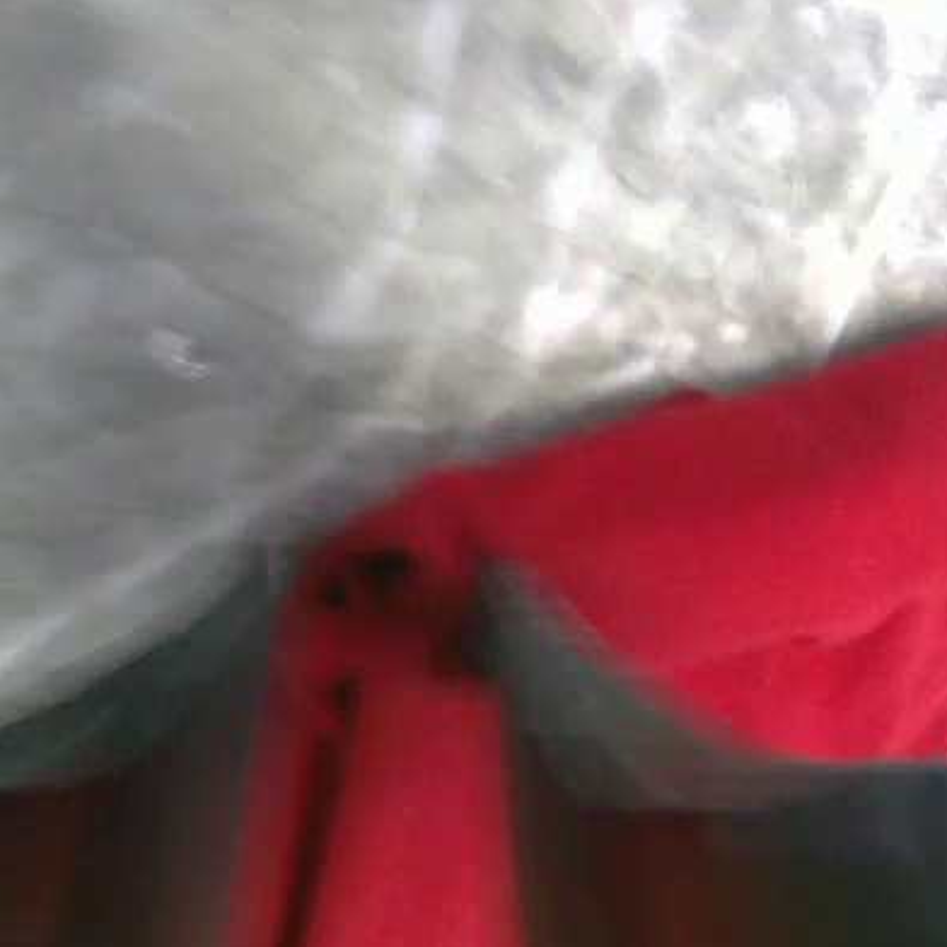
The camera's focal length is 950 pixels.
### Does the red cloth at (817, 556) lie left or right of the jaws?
For the red cloth, it's right.

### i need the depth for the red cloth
About 19.4 centimetres.

